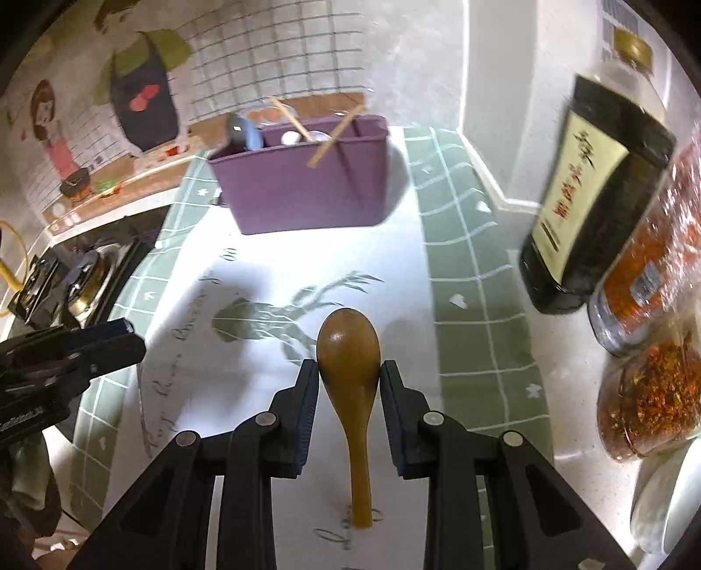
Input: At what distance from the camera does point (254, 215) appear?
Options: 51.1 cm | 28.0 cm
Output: 28.0 cm
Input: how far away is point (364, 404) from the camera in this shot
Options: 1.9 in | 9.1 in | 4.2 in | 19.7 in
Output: 4.2 in
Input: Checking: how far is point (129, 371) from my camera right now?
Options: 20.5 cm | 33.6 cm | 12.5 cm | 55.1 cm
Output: 20.5 cm
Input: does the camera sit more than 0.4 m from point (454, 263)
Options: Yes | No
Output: No
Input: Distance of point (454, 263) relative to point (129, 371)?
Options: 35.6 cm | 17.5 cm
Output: 35.6 cm
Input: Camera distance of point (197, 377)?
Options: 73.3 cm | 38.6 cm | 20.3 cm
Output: 20.3 cm
